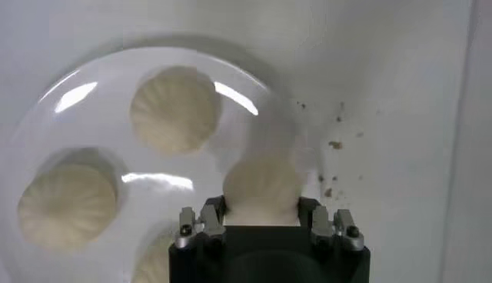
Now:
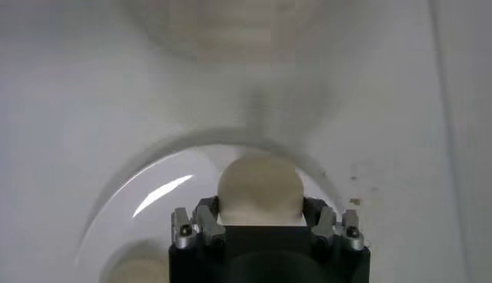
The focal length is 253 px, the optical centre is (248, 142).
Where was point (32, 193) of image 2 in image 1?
out of view
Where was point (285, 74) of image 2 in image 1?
out of view
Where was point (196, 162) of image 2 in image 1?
[157, 65]
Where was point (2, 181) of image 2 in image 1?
out of view
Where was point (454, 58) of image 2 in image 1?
out of view
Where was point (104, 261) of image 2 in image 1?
[43, 162]
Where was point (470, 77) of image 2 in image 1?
out of view
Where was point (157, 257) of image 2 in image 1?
[105, 168]
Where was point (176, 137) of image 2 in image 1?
[139, 34]
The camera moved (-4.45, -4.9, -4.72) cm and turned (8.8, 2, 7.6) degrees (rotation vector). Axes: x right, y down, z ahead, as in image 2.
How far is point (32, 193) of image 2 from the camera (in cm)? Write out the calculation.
In image 1: out of view, so can't triangulate
Depth ≈ 29.4 cm
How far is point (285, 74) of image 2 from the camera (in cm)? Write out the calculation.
In image 1: out of view, so can't triangulate
Depth ≈ 35.0 cm
